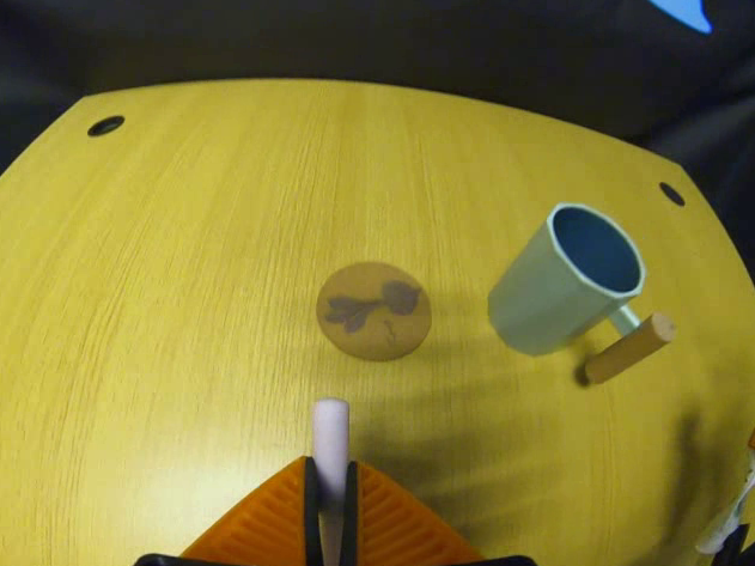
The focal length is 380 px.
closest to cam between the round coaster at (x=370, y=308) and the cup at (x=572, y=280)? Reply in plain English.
Of the round coaster at (x=370, y=308) and the cup at (x=572, y=280), the one in front from the camera's view is the cup.
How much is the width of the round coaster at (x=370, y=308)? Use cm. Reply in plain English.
The round coaster at (x=370, y=308) has a width of 8.5 cm.
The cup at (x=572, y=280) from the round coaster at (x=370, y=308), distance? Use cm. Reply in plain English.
In the real scene, the cup at (x=572, y=280) and the round coaster at (x=370, y=308) are separated by 14.4 cm, point to point.
